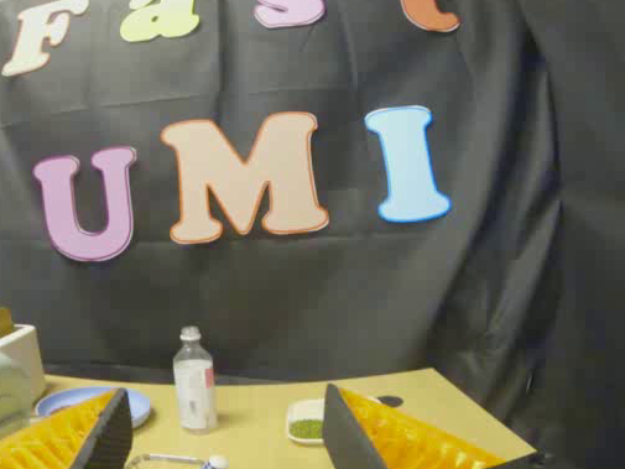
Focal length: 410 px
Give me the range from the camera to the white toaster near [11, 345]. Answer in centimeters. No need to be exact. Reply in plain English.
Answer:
Roughly 53 cm from the viewpoint.
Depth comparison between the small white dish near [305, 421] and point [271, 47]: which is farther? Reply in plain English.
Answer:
Point [271, 47].
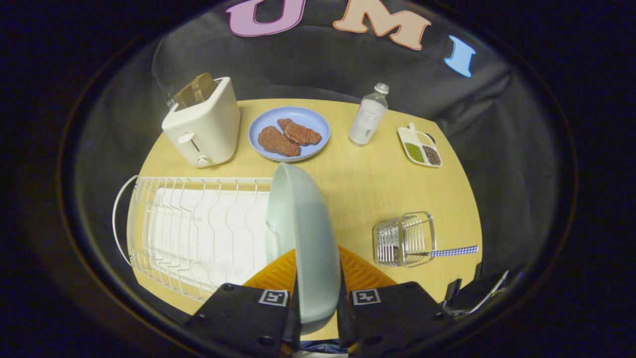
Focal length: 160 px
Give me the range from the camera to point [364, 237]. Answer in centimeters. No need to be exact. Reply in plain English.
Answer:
Roughly 30 cm from the viewpoint.
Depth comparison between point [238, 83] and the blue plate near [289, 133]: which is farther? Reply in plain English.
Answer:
Point [238, 83].
